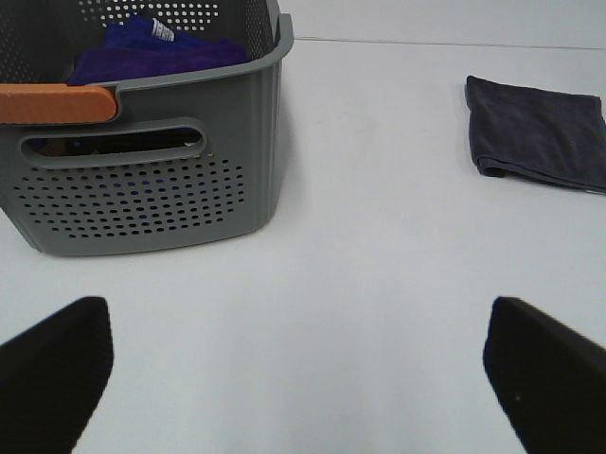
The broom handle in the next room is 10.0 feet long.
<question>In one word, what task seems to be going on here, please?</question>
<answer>Folding</answer>
<question>Estimate depth: the point at x=87, y=78. Measure in centimetres. Return JSON.</question>
<answer>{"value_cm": 43.4}</answer>
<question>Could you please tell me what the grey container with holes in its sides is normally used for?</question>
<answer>Holding or carrying laundry</answer>
<question>Do you think the point at x=282, y=301 or the orange handle near x=57, y=103 is closer to the camera? Return JSON.</question>
<answer>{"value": "orange handle near x=57, y=103"}</answer>
<question>Looking at this photo, what's the depth of the point at x=216, y=20? Measure in centimetres. Return JSON.</question>
<answer>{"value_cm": 51.8}</answer>
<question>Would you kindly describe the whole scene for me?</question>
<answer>A grey plastic basket with an orange handle stands at the upper left of a white surface, with blue and purple fabric inside it. A dark, flat piece of cloth lies at the upper right, and the middle of the surface is empty. Two dark gripper fingers show at the lower left and lower right edges.</answer>
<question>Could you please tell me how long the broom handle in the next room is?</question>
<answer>The broom handle in the next room is 10.0 feet long.</answer>
